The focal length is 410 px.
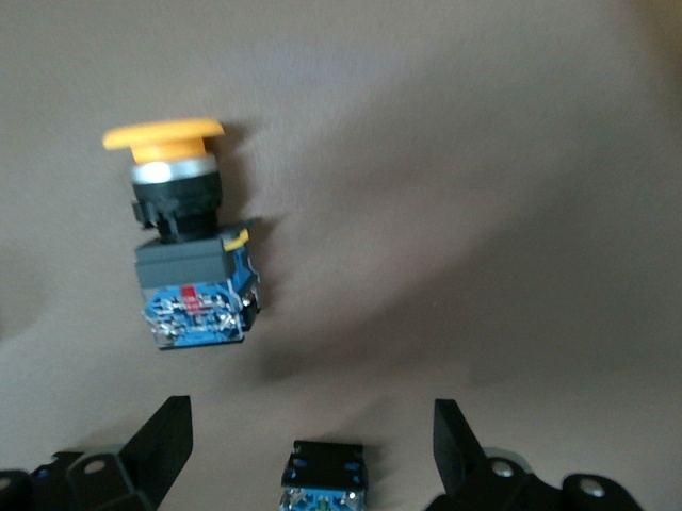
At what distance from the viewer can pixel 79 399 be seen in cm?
19.2

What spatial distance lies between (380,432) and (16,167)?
19.2 centimetres

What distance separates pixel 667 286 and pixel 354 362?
0.130 metres

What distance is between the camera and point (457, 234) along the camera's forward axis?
0.537ft

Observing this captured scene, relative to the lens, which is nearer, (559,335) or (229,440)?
(559,335)

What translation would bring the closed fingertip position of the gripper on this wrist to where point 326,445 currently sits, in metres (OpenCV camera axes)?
(0.003, 0.027, 0.025)

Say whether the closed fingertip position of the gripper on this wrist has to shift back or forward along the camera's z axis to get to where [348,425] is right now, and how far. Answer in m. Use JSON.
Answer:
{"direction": "forward", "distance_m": 0.023}

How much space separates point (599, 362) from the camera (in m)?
0.172

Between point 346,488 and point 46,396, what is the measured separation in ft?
0.479

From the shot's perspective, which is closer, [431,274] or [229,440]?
[431,274]

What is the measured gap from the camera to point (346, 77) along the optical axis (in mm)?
153

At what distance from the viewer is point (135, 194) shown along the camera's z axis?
140 millimetres

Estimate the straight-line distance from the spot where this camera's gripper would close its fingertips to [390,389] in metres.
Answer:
0.036

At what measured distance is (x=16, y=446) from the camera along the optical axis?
0.653 ft

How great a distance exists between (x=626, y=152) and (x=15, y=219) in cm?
24.7

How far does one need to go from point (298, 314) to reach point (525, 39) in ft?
0.446

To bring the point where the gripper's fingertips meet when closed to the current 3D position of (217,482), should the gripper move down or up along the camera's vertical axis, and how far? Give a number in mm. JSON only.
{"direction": "down", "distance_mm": 50}

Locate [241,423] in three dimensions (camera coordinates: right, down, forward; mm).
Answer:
(-47, 77, 190)

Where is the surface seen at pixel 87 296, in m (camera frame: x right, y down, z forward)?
(-0.113, 0.017, 0.180)

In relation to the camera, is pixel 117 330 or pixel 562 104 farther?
pixel 117 330

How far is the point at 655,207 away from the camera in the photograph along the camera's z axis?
0.156m

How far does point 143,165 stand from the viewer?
13.5cm

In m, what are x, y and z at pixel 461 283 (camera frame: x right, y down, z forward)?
(0.048, 0.011, 0.168)

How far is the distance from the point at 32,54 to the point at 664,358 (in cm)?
28.0

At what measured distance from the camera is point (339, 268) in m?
0.170
